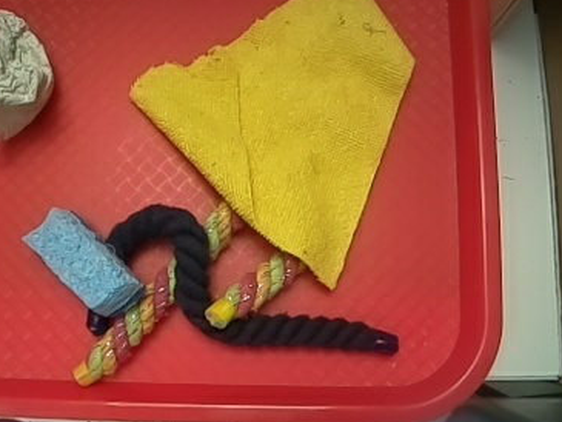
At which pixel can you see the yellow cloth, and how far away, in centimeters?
(290,122), 29.3 centimeters

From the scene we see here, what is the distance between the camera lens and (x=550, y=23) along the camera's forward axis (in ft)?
1.037

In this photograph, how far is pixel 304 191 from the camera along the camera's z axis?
27.4cm

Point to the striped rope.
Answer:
(130, 330)

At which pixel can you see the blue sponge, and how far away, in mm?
(83,262), 242 mm

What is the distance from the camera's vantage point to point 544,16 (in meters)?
0.322

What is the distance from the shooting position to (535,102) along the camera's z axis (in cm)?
31.8

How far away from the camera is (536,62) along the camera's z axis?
323mm

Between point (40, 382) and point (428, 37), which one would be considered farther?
point (428, 37)

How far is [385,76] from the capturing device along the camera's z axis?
30.0 centimetres

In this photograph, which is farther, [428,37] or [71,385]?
[428,37]

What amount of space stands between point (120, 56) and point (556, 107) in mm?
257

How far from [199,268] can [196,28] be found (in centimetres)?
14.7

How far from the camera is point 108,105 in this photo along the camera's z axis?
0.296 metres

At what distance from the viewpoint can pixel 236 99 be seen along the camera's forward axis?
294 mm

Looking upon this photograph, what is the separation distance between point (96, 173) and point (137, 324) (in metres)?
0.093

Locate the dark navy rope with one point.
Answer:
(267, 327)

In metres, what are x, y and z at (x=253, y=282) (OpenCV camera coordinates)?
(-0.014, 0.036, 0.260)

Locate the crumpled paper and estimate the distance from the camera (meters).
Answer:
(6, 76), 0.253 meters

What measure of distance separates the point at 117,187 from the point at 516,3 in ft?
0.792

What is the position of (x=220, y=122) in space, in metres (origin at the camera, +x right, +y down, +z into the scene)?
(-0.033, -0.049, 0.286)
